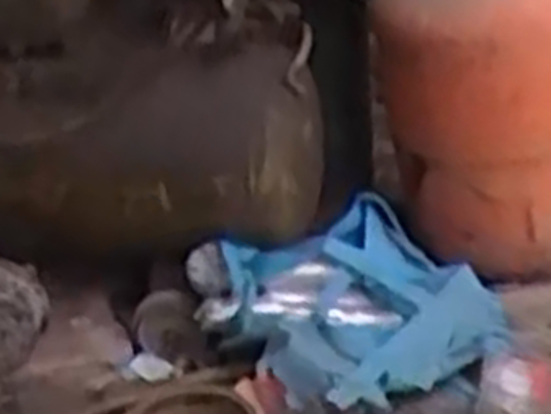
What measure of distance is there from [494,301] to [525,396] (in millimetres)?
230

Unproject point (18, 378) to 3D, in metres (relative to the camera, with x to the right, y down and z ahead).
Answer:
(-0.336, 0.225, 1.671)

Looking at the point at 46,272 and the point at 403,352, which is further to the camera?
the point at 46,272

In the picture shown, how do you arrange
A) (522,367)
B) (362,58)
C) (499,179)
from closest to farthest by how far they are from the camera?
1. (522,367)
2. (499,179)
3. (362,58)

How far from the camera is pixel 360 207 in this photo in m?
1.775

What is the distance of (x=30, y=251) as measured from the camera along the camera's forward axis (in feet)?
5.901

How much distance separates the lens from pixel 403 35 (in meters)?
1.673

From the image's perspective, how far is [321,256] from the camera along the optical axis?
68.57 inches

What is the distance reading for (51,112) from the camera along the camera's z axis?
172.7cm

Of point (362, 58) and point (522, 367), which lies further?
point (362, 58)

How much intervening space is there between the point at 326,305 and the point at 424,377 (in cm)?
16.6

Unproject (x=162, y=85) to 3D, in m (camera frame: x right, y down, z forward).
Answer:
(-0.156, -0.167, 1.767)

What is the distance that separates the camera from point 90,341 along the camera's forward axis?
177.4 centimetres

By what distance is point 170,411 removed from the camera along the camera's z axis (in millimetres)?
1511

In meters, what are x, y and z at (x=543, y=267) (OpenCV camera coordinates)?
(0.356, 0.080, 1.746)

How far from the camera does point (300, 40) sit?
5.731 ft

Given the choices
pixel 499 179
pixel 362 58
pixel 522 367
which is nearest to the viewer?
pixel 522 367

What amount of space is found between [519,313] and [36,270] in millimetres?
660

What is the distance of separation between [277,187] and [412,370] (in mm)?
292

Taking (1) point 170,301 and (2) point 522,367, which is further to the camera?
(1) point 170,301

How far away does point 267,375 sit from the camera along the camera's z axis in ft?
5.080

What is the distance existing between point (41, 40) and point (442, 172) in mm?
570

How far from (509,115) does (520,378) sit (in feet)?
1.122
